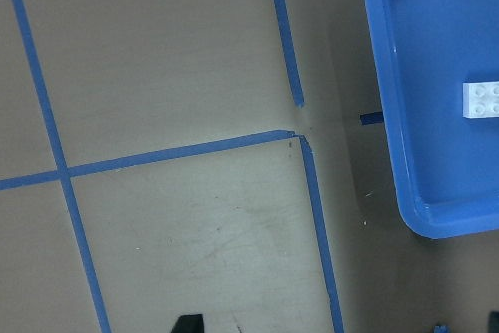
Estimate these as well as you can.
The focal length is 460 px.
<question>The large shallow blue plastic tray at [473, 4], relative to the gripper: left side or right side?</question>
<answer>Right</answer>
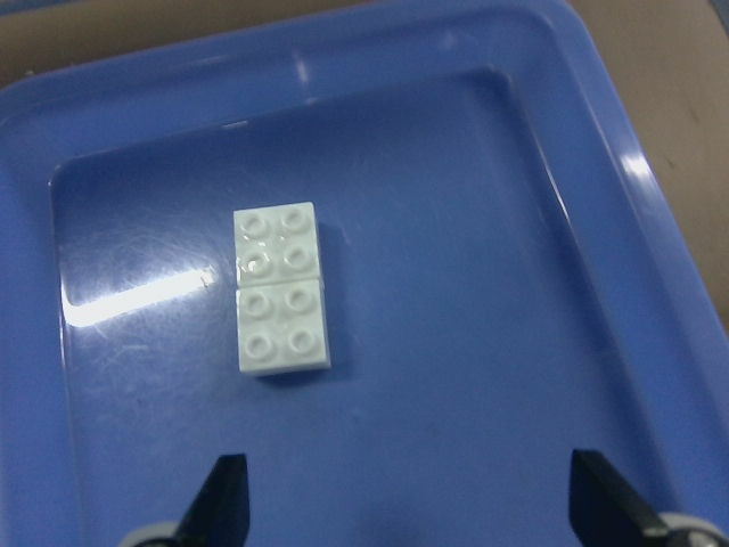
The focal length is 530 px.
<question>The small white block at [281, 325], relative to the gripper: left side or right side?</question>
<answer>Left</answer>
